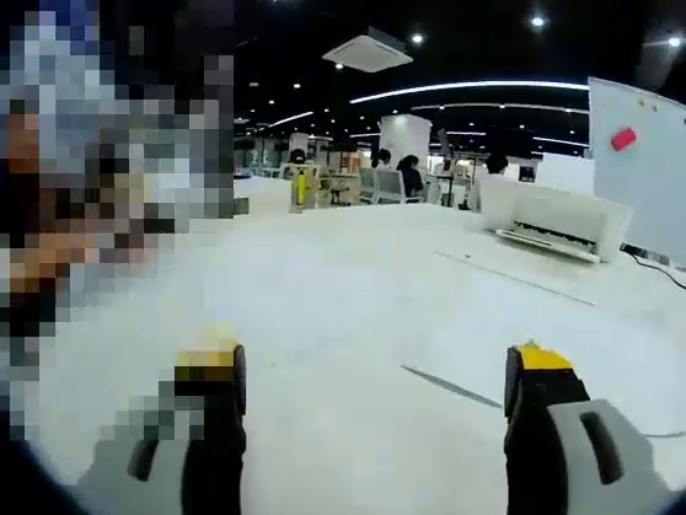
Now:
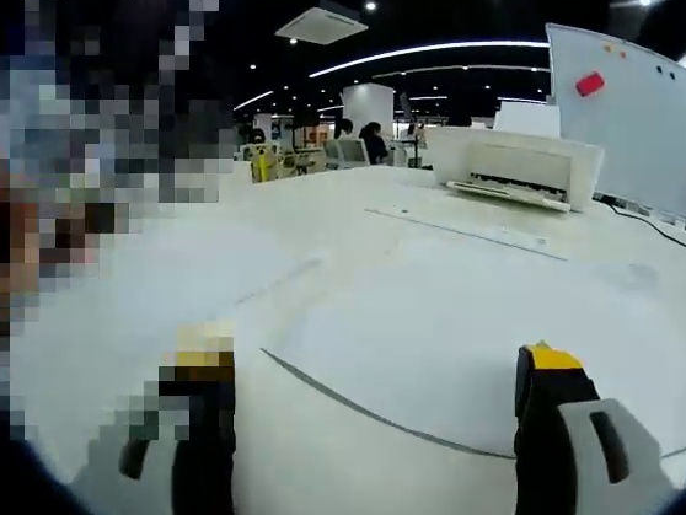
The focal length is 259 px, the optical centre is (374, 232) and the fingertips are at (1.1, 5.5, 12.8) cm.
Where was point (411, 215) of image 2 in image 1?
[458, 256]
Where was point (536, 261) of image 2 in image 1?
[567, 303]
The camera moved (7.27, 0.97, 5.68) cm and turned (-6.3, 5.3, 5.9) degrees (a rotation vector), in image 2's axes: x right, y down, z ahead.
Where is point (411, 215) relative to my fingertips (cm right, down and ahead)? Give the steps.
Same point in image 1: (458, 256)
Lens distortion: too large to triangulate
Depth by eye ~ 36.6 cm
Right of the camera = (x - centre x) * depth / focal length = (411 - 374) * 36.6 / 259 = 5.2 cm
Down from the camera = (y - centre y) * depth / focal length = (215 - 232) * 36.6 / 259 = -2.4 cm
From the fingertips = (right, down, depth) - fingertips = (5.2, -2.4, 36.6) - (1.1, 5.5, 12.8) = (4.1, -7.9, 23.8) cm
If I closed now, would that point be between the fingertips? no
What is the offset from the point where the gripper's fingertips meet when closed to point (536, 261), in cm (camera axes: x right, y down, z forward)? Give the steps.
Same point in image 1: (567, 303)
Lens distortion: too large to triangulate
Depth by eye ~ 22.4 cm
Right of the camera ~ 16.4 cm
Down from the camera ~ 2.9 cm
From the fingertips = (right, down, depth) - fingertips = (16.4, 2.9, 22.4) - (1.1, 5.5, 12.8) = (15.3, -2.6, 9.6) cm
If I closed now, would that point be between the fingertips? no
